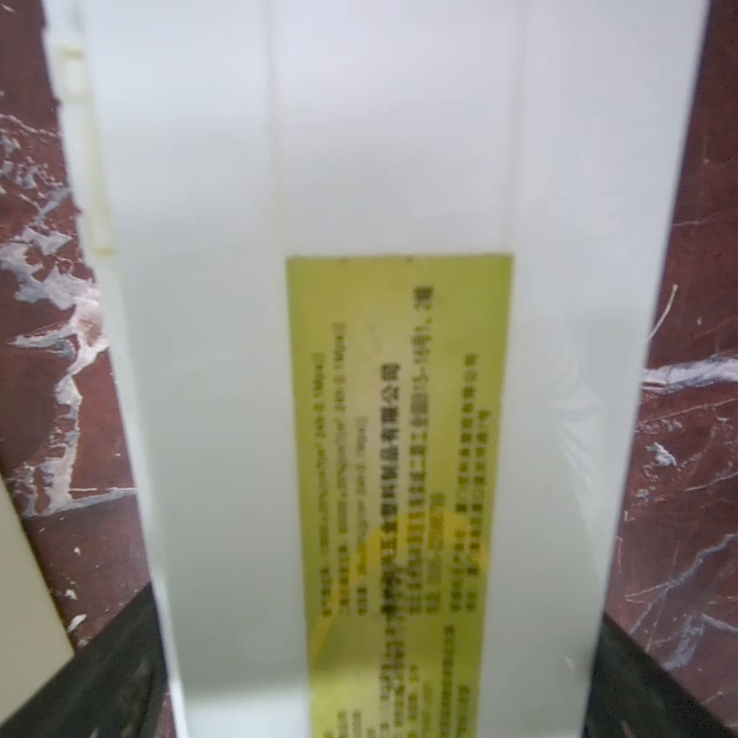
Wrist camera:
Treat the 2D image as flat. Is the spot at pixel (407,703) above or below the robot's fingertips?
below

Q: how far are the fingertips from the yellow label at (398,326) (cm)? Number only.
6.7

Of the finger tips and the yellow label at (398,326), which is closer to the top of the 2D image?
the yellow label at (398,326)

